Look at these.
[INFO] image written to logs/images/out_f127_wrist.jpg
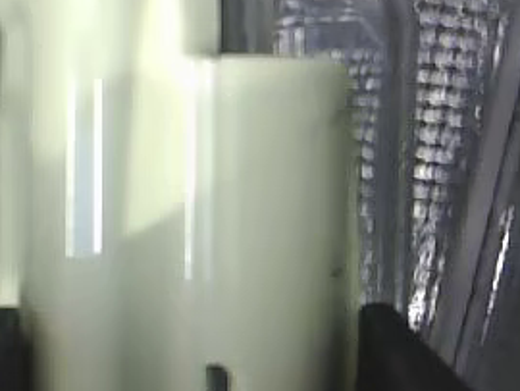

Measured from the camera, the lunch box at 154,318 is 9.6 centimeters away.
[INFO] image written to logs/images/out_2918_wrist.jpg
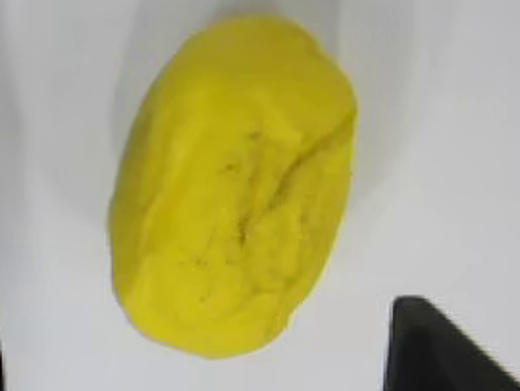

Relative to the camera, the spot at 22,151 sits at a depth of 25.4 centimeters.
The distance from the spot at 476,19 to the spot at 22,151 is 12.3 centimeters.
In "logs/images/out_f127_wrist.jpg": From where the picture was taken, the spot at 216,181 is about 9.3 centimeters away.
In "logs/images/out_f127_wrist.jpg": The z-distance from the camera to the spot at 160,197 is 9.4 centimeters.
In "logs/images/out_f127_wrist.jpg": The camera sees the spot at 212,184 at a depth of 9.3 centimeters.
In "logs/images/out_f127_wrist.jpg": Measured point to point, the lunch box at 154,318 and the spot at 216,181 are 1.6 centimeters apart.
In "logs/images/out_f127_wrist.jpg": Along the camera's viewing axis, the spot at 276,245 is 9.4 centimeters out.
